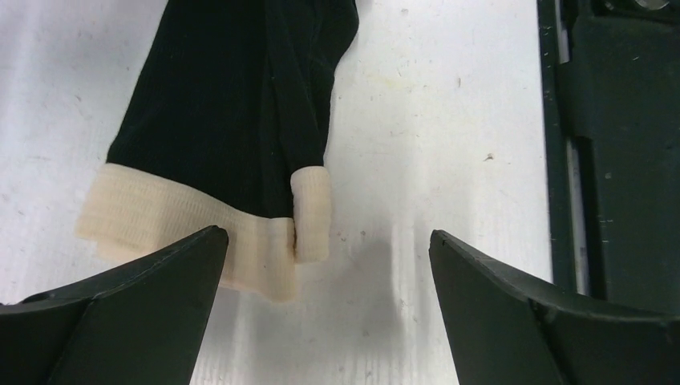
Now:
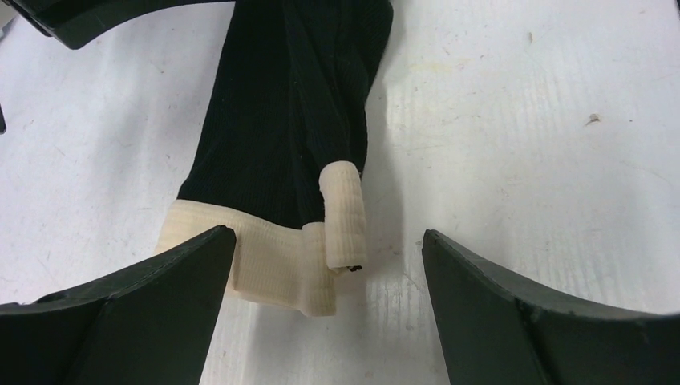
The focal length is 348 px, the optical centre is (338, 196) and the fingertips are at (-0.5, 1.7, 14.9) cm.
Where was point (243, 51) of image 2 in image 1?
[200, 4]
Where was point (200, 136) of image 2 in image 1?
[134, 89]
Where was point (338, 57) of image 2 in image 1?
[313, 58]
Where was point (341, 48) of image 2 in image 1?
[314, 48]
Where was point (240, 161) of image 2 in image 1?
[192, 129]
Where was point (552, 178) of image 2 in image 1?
[460, 195]
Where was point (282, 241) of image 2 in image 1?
[244, 227]
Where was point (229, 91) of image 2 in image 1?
[181, 49]
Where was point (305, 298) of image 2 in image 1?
[269, 285]
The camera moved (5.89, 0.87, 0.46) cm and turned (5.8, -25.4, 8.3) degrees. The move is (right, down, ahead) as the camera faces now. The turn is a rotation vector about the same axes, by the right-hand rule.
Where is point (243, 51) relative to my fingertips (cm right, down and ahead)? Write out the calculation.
Same point in image 1: (200, 4)
Lens distortion: small
Corrected for the turn = (200, 4) rotated by (-5.8, 25.4, -8.3) degrees = (343, 69)
Shift in x = 343 - 243 = 100 px
Pixels from centre = 343 - 338 = 5 px
Depth = (focal length * move right - pixels from centre * move ahead) / shift = (348 * 5.89 - 5 * 0.46) / 100 = (2049.72 - 2.3) / 100 = 2047.42 / 100 = 20.5 cm
Right of the camera = (x - centre x) * depth / focal length = (243 - 338) * 20.5 / 348 = -5.6 cm
Down from the camera = (y - centre y) * depth / focal length = (51 - 196) * 20.5 / 348 = -8.5 cm
Offset = (right, down, depth) - fingertips = (-5.6, -8.5, 20.5) - (-0.5, 1.7, 14.9) = (-5.1, -10.2, 5.6) cm
Between the fingers? no
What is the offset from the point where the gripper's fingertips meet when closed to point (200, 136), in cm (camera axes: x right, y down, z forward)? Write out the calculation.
Same point in image 1: (134, 89)
Lens distortion: small
Corrected for the turn = (134, 89) rotated by (-5.8, 25.4, -8.3) degrees = (301, 154)
Shift in x = 301 - 200 = 101 px
Pixels from centre = 301 - 338 = -37 px
Depth = (focal length * move right - pixels from centre * move ahead) / shift = (348 * 5.89 - (-37) * 0.46) / 101 = (2049.72 - (-17.02)) / 101 = 2066.74 / 101 = 20.5 cm
Right of the camera = (x - centre x) * depth / focal length = (200 - 338) * 20.5 / 348 = -8.1 cm
Down from the camera = (y - centre y) * depth / focal length = (136 - 196) * 20.5 / 348 = -3.5 cm
Offset = (right, down, depth) - fingertips = (-8.1, -3.5, 20.5) - (-0.5, 1.7, 14.9) = (-7.6, -5.2, 5.6) cm
Between the fingers? no
